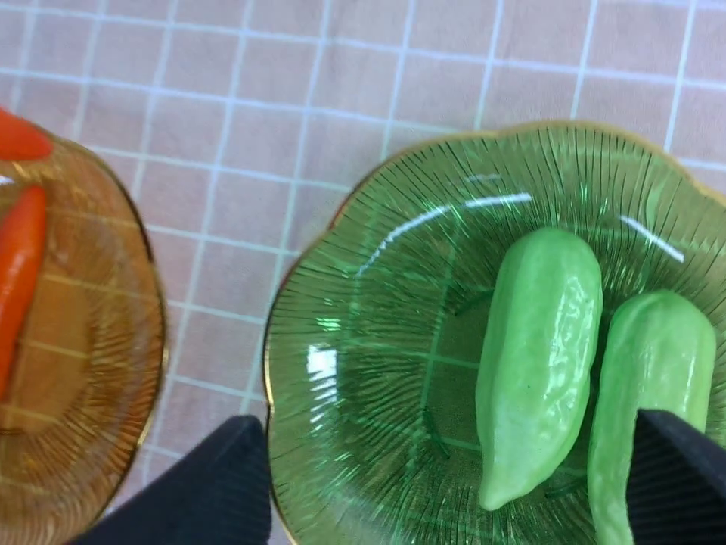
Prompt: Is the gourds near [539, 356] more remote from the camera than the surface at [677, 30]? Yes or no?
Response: no

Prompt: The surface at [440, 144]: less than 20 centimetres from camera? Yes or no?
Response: no

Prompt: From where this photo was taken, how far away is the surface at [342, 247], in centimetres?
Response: approx. 33.7 centimetres

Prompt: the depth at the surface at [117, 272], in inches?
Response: approx. 14.8 inches

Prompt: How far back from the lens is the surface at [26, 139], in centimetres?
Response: approx. 36.1 centimetres

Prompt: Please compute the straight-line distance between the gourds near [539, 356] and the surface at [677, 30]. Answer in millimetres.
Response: approx. 179 millimetres

